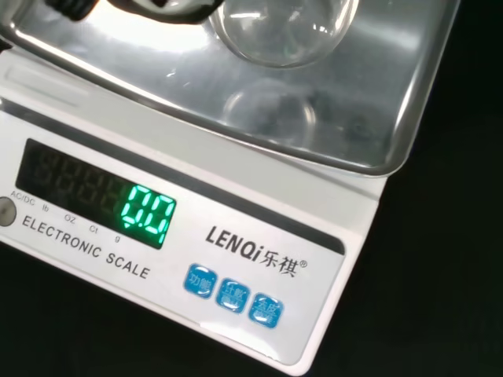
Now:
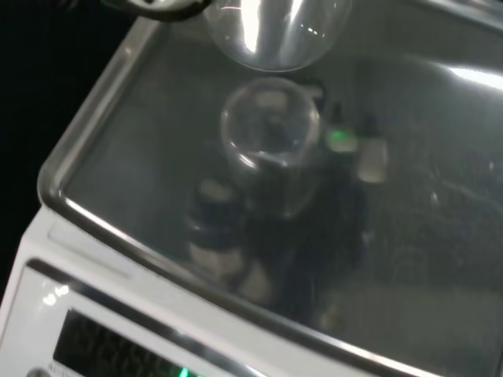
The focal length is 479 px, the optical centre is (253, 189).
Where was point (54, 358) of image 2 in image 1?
[16, 186]
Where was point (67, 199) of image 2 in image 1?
[18, 30]
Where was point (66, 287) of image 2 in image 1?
[22, 120]
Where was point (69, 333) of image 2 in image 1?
[29, 164]
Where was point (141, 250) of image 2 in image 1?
[86, 67]
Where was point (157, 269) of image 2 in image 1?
[101, 81]
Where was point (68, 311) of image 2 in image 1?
[27, 141]
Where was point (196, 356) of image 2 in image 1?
[143, 171]
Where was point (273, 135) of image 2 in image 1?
out of view
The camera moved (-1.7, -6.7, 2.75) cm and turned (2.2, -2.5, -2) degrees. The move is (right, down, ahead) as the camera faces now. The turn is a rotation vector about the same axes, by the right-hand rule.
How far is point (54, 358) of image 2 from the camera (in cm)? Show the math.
Match in image 1: (16, 186)
Lens distortion: small
With the camera's turn undone = (16, 186) rotated by (-2.2, 2.5, 2) degrees = (41, 197)
Shift in y = 197 − 358 = -161 px
Pixels from centre = 197 − 189 = 8 px
Depth = (focal length × move down − pixels from centre × move ahead) / shift = (479 × (-6.7) − 8 × 2.75) / (-161) = (-3209.3 − 22) / (-161) = -3231.3 / (-161) = 20.1 cm
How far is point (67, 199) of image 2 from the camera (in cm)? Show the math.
Match in image 1: (18, 30)
Lens distortion: small
With the camera's turn undone = (18, 30) rotated by (-2.2, 2.5, 2) degrees = (51, 46)
Shift in y = 46 − 199 = -153 px
Pixels from centre = 46 − 189 = -143 px
Depth = (focal length × move down − pixels from centre × move ahead) / shift = (479 × (-6.7) − (-143) × 2.75) / (-153) = (-3209.3 − (-393.25)) / (-153) = -2816.05 / (-153) = 18.4 cm
